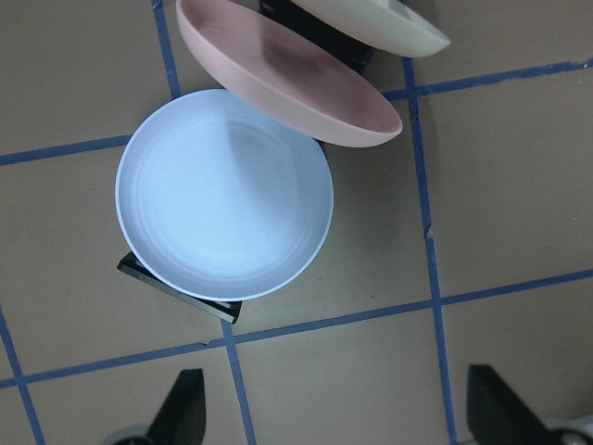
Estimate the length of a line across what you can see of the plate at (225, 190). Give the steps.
Real size ≈ 19.8 cm
Edge pixels: (126, 148), (315, 253)
Apparent size = sqrt((315 - 126)^2 + (253 - 148)^2) = 216 px
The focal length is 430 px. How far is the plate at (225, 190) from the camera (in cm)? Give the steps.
Distance = focal length * real size / apparent size = 430 * 19.8 / 216 = 39.4 cm
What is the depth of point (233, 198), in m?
0.44
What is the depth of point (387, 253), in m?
0.48
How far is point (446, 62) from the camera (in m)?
0.45
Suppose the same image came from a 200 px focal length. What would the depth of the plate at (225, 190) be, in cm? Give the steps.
Distance = focal length * real size / apparent size = 200 * 19.8 / 216 = 18.3 cm
